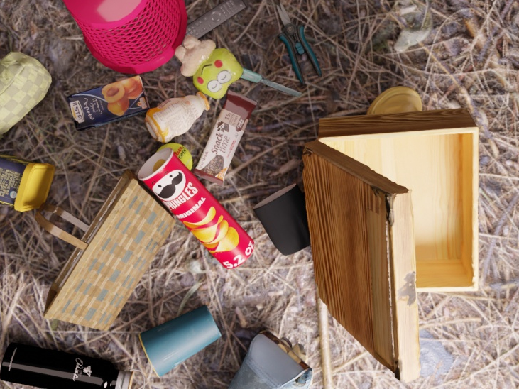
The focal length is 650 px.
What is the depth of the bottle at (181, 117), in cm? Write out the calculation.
Edges: (147, 129), (207, 99)
Real size: about 11.4 cm
Size in the image = sqrt((207 - 147)^2 + (129 - 99)^2) = 67 px
Distance = focal length * real size / size in the image = 650 * 11.4 / 67 = 110.6 cm
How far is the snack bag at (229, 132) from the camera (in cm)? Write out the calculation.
Edges: (243, 95), (206, 180)
Real size: about 15.9 cm
Size in the image = sqrt((243 - 206)^2 + (180 - 95)^2) = 93 px
Distance = focal length * real size / size in the image = 650 * 15.9 / 93 = 111.1 cm
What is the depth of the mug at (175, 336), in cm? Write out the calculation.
Edges: (147, 356), (214, 321)
Real size: about 12.7 cm
Size in the image = sqrt((214 - 147)^2 + (356 - 321)^2) = 76 px
Distance = focal length * real size / size in the image = 650 * 12.7 / 76 = 108.6 cm
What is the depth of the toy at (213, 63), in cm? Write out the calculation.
Edges: (185, 36), (235, 81)
Real size: about 11.3 cm
Size in the image = sqrt((235 - 185)^2 + (81 - 36)^2) = 67 px
Distance = focal length * real size / size in the image = 650 * 11.3 / 67 = 109.6 cm
